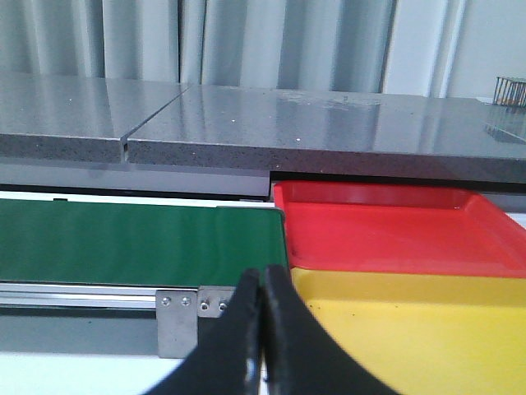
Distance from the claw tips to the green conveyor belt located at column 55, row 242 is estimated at 0.325 metres.
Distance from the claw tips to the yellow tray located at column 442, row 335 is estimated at 0.332 metres.
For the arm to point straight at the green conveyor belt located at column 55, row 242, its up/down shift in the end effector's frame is 0.109 metres down.
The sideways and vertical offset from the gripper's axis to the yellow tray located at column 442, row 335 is 0.166 metres right and 0.192 metres down.
